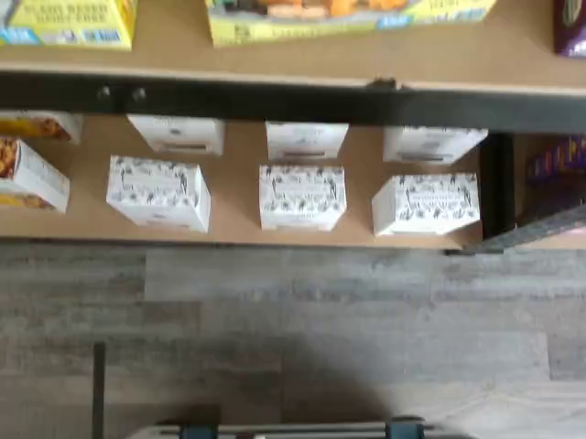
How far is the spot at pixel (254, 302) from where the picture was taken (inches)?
39.5 inches
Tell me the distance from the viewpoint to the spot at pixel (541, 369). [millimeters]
1007 millimeters
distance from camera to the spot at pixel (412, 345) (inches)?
39.4 inches
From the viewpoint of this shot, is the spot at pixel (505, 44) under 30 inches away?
Yes
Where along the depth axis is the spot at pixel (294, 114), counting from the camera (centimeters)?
35.7 centimeters
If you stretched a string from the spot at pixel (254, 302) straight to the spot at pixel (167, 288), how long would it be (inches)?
6.3 inches
